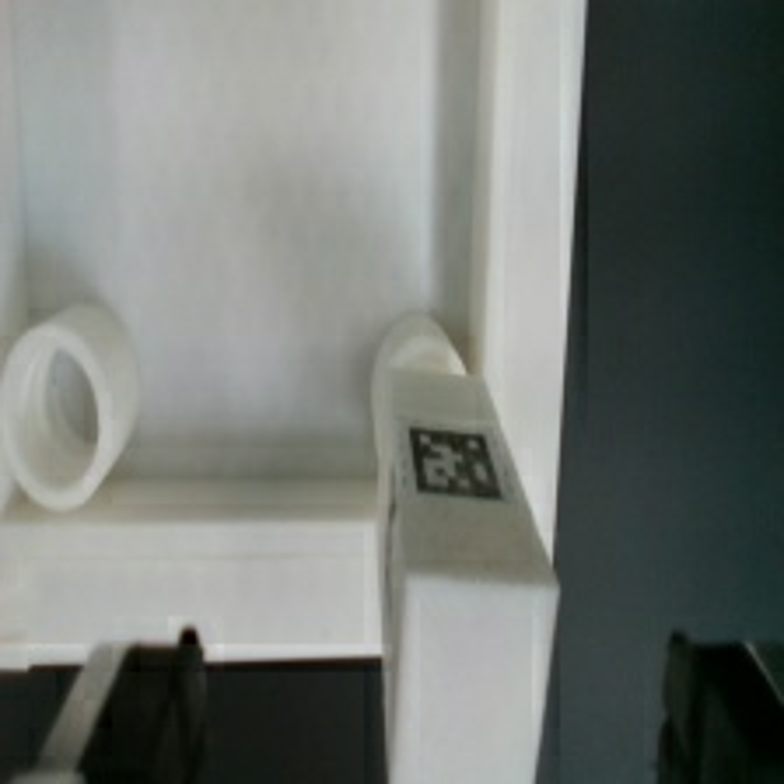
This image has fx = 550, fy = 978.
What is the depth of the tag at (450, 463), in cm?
13.6
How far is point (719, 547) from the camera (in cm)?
22.7
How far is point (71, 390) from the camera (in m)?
0.188
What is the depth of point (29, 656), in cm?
17.3
